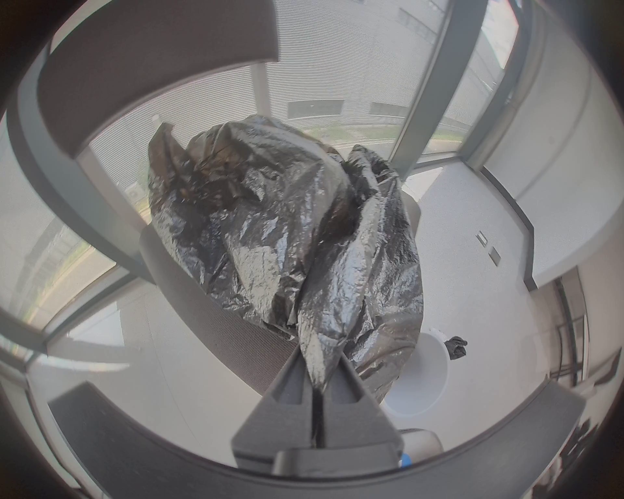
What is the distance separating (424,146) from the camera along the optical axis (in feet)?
2.533

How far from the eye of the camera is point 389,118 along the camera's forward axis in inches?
27.64

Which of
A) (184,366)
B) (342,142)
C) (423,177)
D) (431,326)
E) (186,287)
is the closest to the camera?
(186,287)

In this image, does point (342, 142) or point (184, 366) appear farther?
point (342, 142)

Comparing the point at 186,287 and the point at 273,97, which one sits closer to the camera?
the point at 186,287

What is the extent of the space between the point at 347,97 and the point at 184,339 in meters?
1.126

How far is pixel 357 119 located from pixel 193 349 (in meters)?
1.161

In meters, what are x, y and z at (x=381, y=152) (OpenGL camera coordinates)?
(0.431, 0.613, -0.916)

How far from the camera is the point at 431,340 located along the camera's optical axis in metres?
0.358

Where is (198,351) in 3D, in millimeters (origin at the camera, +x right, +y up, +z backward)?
(-405, -362, -469)

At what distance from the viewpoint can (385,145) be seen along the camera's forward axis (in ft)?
2.881

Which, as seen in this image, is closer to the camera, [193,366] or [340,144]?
[193,366]

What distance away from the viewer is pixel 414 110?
683 millimetres

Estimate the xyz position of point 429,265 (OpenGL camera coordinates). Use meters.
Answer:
(0.589, -0.074, -0.738)

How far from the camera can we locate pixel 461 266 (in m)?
0.755

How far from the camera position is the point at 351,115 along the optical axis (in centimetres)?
60.2

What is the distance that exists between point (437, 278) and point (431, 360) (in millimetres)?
470

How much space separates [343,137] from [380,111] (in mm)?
244

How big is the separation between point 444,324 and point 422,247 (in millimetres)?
397

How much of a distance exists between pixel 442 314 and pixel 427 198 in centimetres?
76.6

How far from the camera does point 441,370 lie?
326mm

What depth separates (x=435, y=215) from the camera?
91.4 cm

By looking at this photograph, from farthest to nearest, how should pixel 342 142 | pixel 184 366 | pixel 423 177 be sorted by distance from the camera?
pixel 423 177 → pixel 342 142 → pixel 184 366
